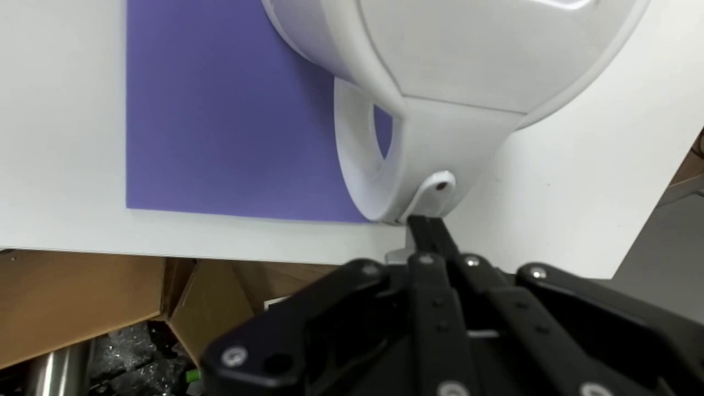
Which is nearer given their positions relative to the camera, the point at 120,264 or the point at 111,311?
the point at 111,311

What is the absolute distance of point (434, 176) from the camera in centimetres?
15.0

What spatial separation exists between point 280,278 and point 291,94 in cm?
103.7

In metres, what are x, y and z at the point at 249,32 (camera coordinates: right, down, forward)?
(-0.070, -0.114, 0.273)

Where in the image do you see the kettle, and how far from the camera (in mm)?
[473,50], 126 mm

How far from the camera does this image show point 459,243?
412 mm

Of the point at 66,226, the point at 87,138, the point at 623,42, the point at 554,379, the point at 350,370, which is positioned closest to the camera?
the point at 554,379

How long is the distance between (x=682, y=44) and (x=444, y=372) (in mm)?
458

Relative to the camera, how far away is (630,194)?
0.448 meters

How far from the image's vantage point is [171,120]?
11.17 inches

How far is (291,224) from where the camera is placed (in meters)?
0.350

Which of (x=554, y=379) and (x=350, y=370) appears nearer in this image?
(x=554, y=379)

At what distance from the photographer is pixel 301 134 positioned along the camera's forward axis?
315 millimetres

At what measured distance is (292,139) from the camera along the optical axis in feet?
1.036

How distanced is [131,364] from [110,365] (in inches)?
1.49

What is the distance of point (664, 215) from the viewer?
1.451m

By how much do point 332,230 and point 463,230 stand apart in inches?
5.34

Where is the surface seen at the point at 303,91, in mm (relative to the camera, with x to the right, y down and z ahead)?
(-38, -82, 301)
